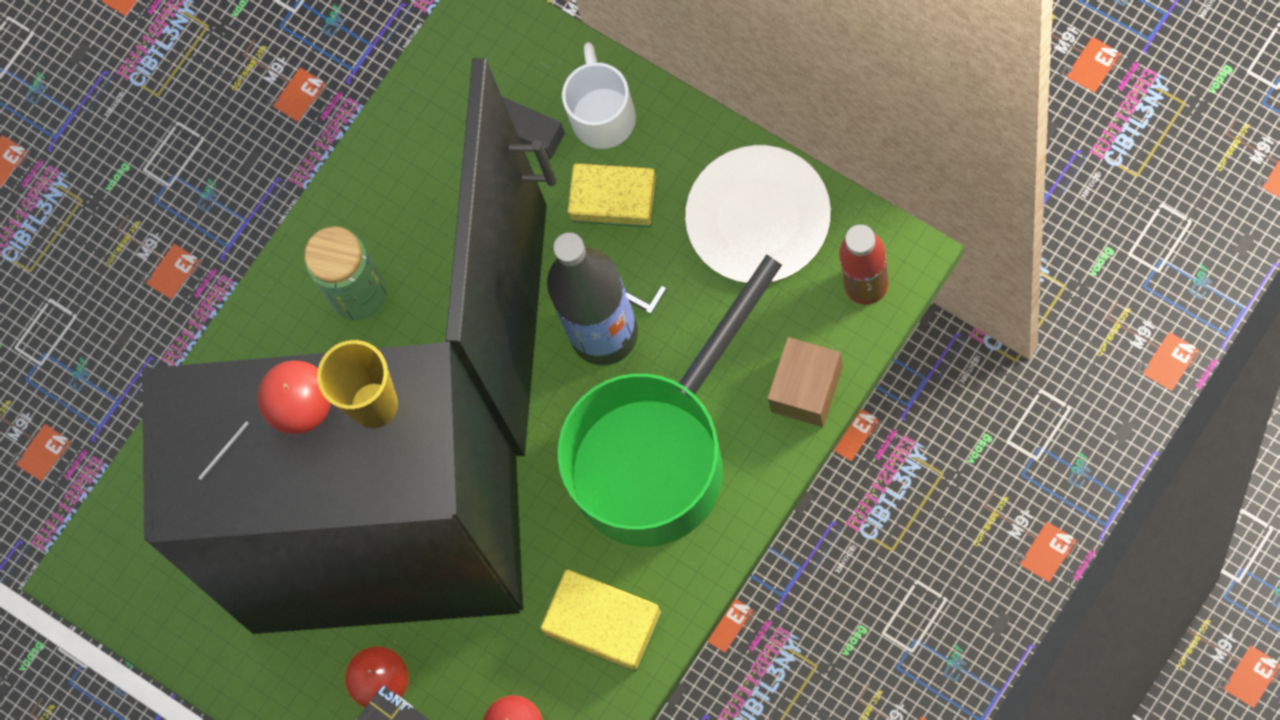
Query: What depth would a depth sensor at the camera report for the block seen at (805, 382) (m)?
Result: Approximately 3.39m.
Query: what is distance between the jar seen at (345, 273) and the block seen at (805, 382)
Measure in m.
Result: Approximately 0.50m.
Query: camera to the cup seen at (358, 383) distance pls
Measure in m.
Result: Approximately 3.01m.
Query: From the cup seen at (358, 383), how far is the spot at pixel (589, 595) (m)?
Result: Approximately 0.47m.
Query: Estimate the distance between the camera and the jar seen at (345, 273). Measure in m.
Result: Approximately 3.38m.
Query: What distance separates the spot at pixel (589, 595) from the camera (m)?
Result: Approximately 3.37m.
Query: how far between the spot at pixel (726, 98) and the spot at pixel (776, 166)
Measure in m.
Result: Approximately 0.55m.
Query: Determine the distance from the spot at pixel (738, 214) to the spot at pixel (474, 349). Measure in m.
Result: Approximately 0.50m.
